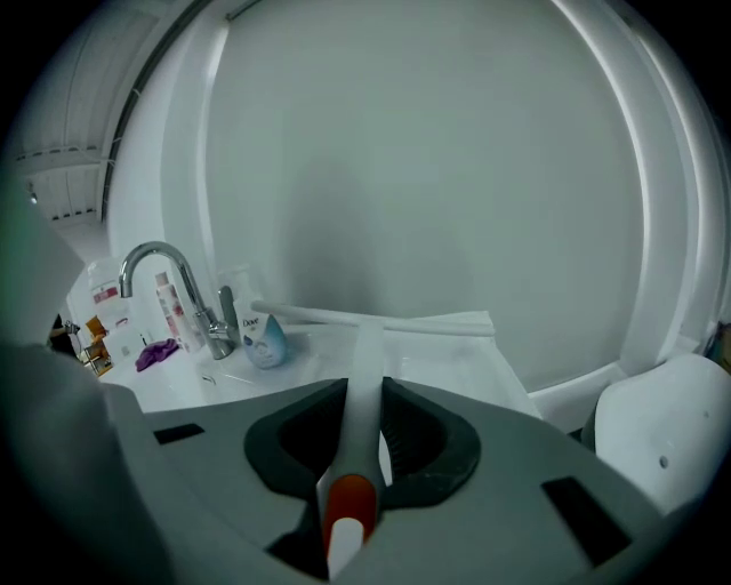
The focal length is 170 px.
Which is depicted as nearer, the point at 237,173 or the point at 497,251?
the point at 497,251

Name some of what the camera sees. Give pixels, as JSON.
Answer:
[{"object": "squeegee", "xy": [360, 343]}]

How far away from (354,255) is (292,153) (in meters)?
0.291

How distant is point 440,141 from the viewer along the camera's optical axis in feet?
0.854

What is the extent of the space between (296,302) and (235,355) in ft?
0.653

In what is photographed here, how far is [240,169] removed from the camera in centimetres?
36.1

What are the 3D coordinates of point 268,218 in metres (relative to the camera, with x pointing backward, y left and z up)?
(-0.385, 0.249, 0.186)

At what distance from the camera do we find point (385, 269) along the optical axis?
359 millimetres

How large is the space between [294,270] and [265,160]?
30.1 centimetres

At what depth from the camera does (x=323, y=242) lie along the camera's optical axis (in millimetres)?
374

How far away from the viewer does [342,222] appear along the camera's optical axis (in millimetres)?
351

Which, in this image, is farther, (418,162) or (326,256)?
(326,256)

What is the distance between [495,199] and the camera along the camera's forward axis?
0.886 ft

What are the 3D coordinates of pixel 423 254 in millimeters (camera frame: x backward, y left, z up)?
(-334, -113, 76)

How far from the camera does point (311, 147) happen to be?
0.313m

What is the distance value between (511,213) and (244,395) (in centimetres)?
57.5

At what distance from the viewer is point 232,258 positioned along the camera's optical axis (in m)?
0.455
